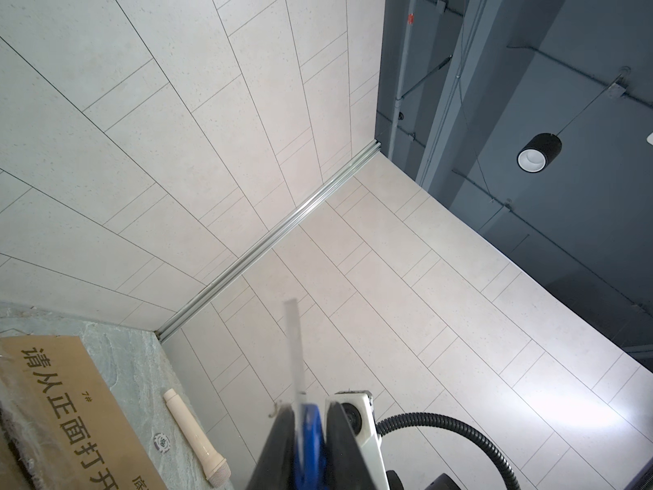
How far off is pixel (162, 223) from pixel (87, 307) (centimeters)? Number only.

26

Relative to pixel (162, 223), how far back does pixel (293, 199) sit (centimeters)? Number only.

28

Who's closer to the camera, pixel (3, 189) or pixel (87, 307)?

pixel (3, 189)

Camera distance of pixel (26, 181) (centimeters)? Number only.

39

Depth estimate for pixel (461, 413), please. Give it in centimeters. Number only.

69

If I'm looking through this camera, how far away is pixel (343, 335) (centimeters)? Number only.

79

